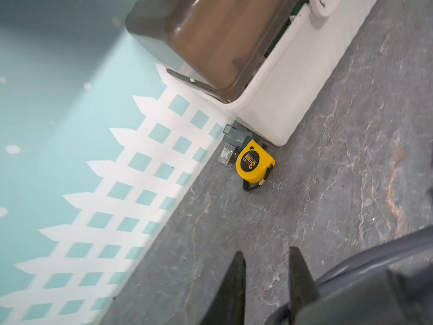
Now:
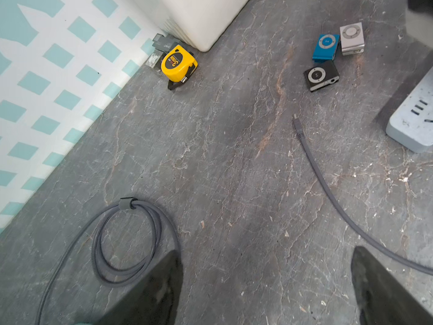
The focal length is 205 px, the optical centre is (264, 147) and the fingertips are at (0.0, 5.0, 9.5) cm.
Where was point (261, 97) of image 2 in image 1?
[366, 215]
